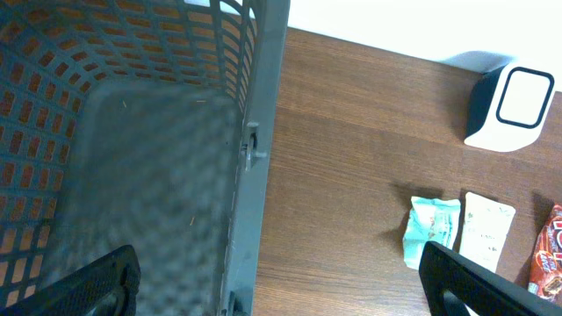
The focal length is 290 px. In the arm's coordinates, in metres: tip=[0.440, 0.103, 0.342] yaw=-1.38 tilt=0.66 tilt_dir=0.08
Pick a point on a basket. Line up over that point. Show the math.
Basket: pixel (139, 78)
Spot straight below the gripper: (261, 224)
Offset right in the picture ≈ -0.191 m
Offset up in the picture ≈ 0.216 m
Picture right, in the arm's axes = (cos(yaw), sin(yaw)) = (cos(-1.38), sin(-1.38)) = (0.190, -0.982)
Picture up, in the arm's axes = (-sin(yaw), cos(yaw)) = (0.982, 0.190)
Move = offset right × picture right + offset up × picture up = -0.191 × (0.190, -0.982) + 0.216 × (0.982, 0.190) = (0.176, 0.229) m
New position = tip + move = (0.440, 0.103) + (0.176, 0.229) = (0.616, 0.332) m
Distance to move = √(0.176² + 0.229²) = 0.289 m
Lined up to begin with (within 0.02 m)? 0.289 ≥ 0.02, so no
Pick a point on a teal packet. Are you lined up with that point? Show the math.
Teal packet: pixel (434, 213)
Spot straight below the gripper: (261, 224)
Offset right in the picture ≈ 0.264 m
Offset up in the picture ≈ 0.018 m
Picture right, in the arm's axes = (cos(yaw), sin(yaw)) = (cos(-1.38), sin(-1.38)) = (0.190, -0.982)
Picture up, in the arm's axes = (-sin(yaw), cos(yaw)) = (0.982, 0.190)
Move = offset right × picture right + offset up × picture up = 0.264 × (0.190, -0.982) + 0.018 × (0.982, 0.190) = (0.068, -0.256) m
New position = tip + move = (0.440, 0.103) + (0.068, -0.256) = (0.508, -0.153) m
Distance to move = √(0.068² + (-0.256)²) = 0.265 m
Lined up (within 0.02 m)? 0.265 ≥ 0.02, so no
